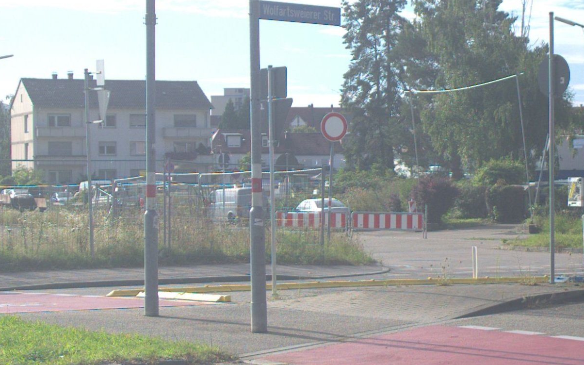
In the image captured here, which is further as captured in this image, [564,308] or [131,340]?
[564,308]

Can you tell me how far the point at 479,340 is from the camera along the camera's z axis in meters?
16.8

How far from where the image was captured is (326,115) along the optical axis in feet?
112

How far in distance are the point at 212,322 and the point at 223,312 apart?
147 cm

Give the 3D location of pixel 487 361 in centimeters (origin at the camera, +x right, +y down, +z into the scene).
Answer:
(173, 158, 1475)

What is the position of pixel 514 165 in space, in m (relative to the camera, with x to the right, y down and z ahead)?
(9.91, -0.75, 74.11)

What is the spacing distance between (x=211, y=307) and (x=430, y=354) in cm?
615

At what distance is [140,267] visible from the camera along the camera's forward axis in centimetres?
2997

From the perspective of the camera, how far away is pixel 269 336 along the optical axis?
1720cm

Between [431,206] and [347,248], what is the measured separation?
36.1m

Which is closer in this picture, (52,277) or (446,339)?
(446,339)

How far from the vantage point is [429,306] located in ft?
66.3

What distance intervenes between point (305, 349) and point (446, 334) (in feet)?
7.03

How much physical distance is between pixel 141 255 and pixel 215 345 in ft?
48.9

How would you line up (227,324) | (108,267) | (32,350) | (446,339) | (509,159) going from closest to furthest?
(32,350) → (446,339) → (227,324) → (108,267) → (509,159)

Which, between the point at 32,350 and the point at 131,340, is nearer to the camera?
the point at 32,350

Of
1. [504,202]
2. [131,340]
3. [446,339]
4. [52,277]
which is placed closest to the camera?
[131,340]

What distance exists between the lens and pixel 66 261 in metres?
30.0

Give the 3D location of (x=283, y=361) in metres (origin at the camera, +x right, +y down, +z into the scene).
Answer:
(-0.07, 1.58, 14.80)

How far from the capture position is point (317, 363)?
14.5 metres

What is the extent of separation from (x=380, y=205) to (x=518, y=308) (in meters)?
54.9

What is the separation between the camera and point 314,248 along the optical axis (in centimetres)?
3293

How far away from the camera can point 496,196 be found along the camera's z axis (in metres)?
71.7
